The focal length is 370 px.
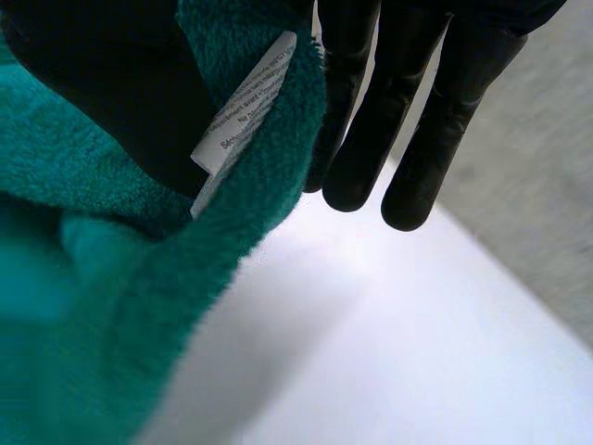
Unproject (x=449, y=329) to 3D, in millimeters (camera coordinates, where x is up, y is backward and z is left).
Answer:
(-127, -417, -180)

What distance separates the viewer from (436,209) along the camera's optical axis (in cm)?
65.2

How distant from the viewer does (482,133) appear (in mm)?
591

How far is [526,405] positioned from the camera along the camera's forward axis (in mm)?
394

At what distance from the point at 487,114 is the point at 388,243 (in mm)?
288

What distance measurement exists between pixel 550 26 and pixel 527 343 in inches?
17.69

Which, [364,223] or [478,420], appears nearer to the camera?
[478,420]

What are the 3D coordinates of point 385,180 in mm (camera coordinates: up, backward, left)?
(69, -640, -162)

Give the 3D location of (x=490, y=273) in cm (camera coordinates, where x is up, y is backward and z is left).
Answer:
(-8.8, -59.6, -32.4)

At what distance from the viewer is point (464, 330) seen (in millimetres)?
433

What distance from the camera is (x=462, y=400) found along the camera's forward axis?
1.120 ft

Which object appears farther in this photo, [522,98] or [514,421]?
[522,98]

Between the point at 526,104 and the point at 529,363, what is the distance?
37.4 cm

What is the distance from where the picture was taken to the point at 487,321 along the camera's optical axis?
1.577 ft

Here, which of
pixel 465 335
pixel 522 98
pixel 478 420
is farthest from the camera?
pixel 522 98

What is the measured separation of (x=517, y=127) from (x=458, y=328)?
33.9 cm

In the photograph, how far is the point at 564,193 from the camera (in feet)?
1.783

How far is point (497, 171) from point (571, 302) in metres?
0.234

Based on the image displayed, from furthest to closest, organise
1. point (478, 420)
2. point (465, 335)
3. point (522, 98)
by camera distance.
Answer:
point (522, 98), point (465, 335), point (478, 420)

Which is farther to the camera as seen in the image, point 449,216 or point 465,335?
point 449,216

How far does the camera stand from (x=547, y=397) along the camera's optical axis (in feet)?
1.418

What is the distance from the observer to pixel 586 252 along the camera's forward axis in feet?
1.777

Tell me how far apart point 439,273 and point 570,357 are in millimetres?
263
